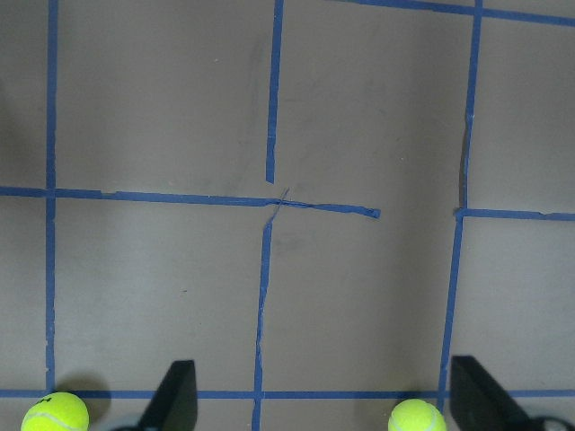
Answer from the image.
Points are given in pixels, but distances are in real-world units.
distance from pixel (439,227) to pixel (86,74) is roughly 17 in
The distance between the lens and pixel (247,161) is 19 in.
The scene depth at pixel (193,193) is 19 in.
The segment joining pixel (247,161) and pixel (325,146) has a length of 4 in.
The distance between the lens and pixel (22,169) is 18 in.
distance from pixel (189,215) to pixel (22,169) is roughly 7 in
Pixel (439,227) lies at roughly 20 in from the camera.
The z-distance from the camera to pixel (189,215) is 19 in.
